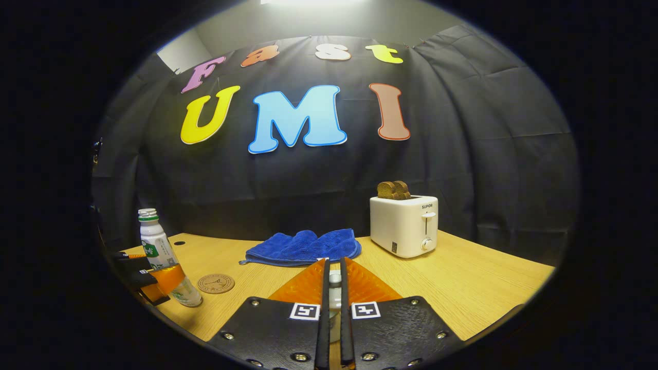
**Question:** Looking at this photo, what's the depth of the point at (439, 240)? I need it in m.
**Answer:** 0.41

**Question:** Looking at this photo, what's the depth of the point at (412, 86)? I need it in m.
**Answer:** 0.67

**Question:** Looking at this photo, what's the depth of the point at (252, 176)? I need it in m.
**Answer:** 0.57

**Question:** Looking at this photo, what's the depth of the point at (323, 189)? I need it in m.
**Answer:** 0.60

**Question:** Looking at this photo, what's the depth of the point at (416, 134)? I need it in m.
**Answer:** 0.65

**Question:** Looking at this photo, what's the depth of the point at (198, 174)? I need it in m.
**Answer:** 0.54

